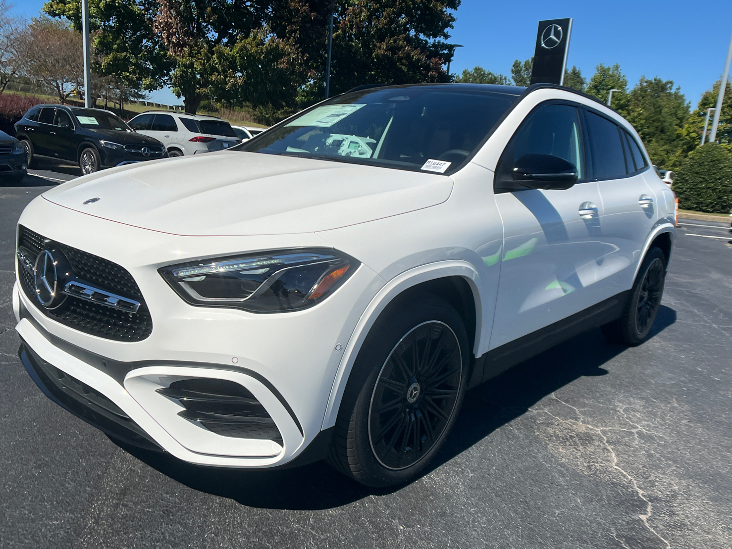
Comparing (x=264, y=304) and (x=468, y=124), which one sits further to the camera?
(x=468, y=124)

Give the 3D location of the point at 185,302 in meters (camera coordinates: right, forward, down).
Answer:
(-0.58, 1.88, 0.09)

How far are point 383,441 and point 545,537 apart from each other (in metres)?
0.73

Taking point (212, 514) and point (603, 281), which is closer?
point (212, 514)

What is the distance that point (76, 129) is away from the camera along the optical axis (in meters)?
13.0

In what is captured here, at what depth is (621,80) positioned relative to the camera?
75021mm

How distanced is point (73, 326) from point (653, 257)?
4.09 meters

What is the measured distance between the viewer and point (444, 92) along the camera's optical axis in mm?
3433

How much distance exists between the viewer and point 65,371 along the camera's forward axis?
2.13 metres

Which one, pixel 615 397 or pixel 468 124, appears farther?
pixel 615 397

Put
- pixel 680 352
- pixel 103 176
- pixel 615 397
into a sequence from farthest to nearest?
pixel 680 352 → pixel 615 397 → pixel 103 176

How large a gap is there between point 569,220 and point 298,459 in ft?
6.55

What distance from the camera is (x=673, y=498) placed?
2632 mm

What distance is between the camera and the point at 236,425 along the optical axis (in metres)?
1.99

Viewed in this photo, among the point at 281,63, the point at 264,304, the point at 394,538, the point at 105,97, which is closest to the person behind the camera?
the point at 264,304

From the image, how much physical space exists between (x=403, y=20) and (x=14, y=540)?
34.6 meters

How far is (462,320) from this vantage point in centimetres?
264

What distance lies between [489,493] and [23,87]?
2366 inches

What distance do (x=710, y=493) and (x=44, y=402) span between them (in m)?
3.28

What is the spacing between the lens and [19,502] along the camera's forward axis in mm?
2236

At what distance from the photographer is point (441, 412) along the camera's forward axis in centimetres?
262

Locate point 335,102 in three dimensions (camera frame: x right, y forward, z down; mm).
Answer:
(-199, 3860, -1128)

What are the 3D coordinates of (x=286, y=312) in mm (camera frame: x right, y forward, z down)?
(-255, 1872, 121)
